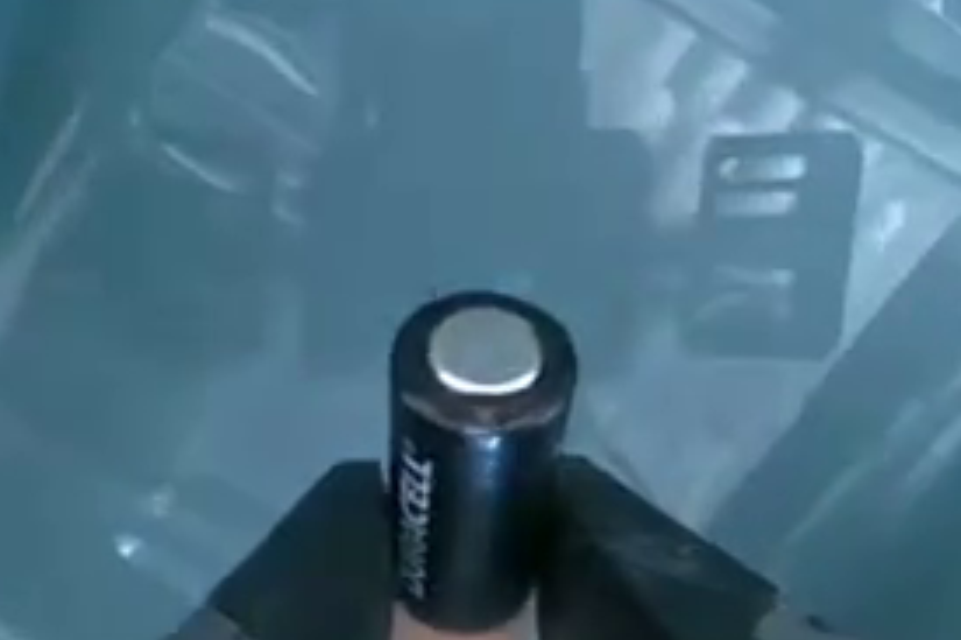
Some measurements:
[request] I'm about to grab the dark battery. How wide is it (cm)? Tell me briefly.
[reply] 1.3cm or so.
